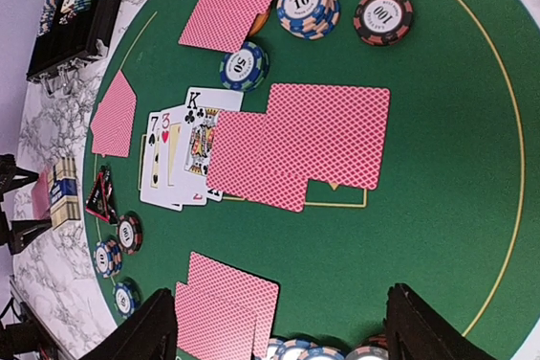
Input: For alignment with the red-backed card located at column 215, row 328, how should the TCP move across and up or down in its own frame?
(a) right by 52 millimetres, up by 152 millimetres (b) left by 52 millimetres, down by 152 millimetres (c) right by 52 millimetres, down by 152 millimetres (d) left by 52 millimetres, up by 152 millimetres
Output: b
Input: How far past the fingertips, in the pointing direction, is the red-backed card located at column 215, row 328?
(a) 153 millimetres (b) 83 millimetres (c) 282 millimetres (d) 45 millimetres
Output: b
